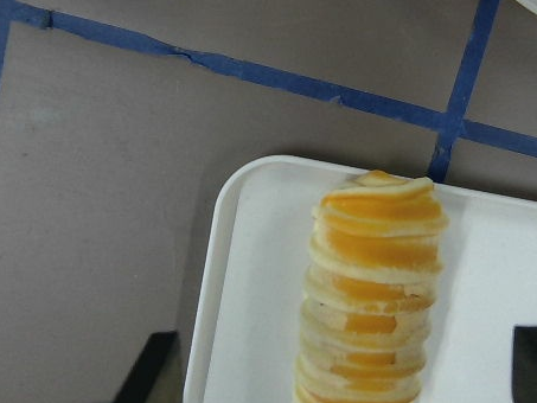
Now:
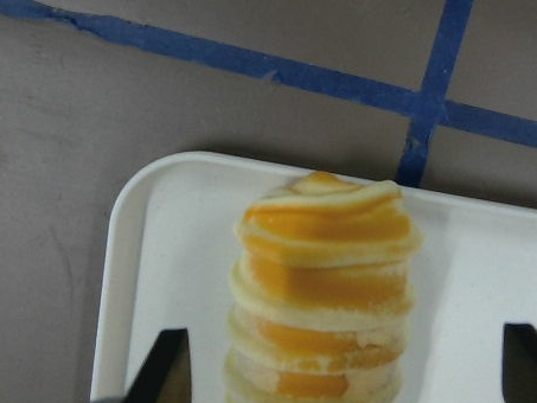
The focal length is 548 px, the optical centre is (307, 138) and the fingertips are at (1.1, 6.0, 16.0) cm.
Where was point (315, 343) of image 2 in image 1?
[375, 292]
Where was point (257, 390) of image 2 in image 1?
[330, 329]
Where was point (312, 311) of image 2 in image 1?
[374, 268]
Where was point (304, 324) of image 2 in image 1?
[368, 278]
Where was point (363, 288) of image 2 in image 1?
[409, 253]
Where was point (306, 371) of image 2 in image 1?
[369, 312]
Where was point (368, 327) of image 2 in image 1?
[412, 282]
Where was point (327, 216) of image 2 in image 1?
[386, 201]
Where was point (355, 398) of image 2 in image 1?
[401, 334]
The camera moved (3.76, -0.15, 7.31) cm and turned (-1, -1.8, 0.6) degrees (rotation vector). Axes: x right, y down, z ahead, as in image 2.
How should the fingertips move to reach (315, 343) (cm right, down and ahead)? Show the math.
In image 1: (375, 292)
Lens distortion: small
With the camera's turn undone = (375, 292) rotated by (1, 1.8, -0.6) degrees = (394, 282)
Parallax in x = 394 - 315 = 79 px
Pixels from centre = 394 - 307 = 87 px
Depth = (focal length * move right - pixels from centre * move ahead) / parallax = (548 * 3.76 - 87 * 7.31) / 79 = (2060.48 - 635.97) / 79 = 1424.51 / 79 = 18.0 cm
Right of the camera = (x - centre x) * depth / focal length = (315 - 307) * 18.0 / 548 = 0.3 cm
Down from the camera = (y - centre y) * depth / focal length = (343 - 138) * 18.0 / 548 = 6.7 cm
Offset = (right, down, depth) - fingertips = (0.3, 6.7, 18.0) - (1.1, 6.0, 16.0) = (-0.8, 0.7, 2.0) cm
Between the fingers? no
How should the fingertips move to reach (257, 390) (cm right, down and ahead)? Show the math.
In image 1: (330, 329)
Lens distortion: small
With the camera's turn undone = (330, 329) rotated by (1, 1.8, -0.6) degrees = (349, 318)
Parallax in x = 349 - 257 = 92 px
Pixels from centre = 349 - 307 = 42 px
Depth = (focal length * move right - pixels from centre * move ahead) / parallax = (548 * 3.76 - 42 * 7.31) / 92 = (2060.48 - 307.02) / 92 = 1753.46 / 92 = 19.1 cm
Right of the camera = (x - centre x) * depth / focal length = (257 - 307) * 19.1 / 548 = -1.7 cm
Down from the camera = (y - centre y) * depth / focal length = (390 - 138) * 19.1 / 548 = 8.8 cm
Offset = (right, down, depth) - fingertips = (-1.7, 8.8, 19.1) - (1.1, 6.0, 16.0) = (-2.8, 2.8, 3.1) cm
Between the fingers? no
